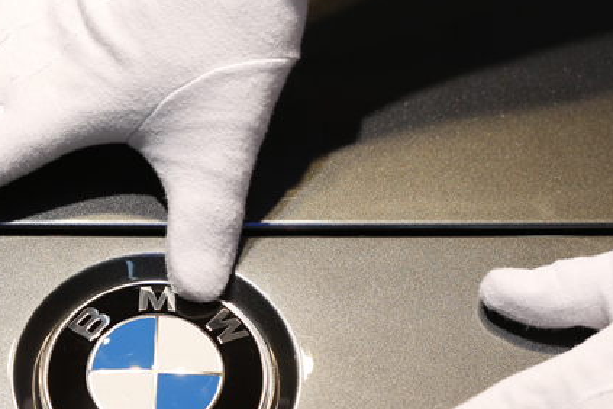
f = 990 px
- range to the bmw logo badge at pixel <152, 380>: 32.2 cm
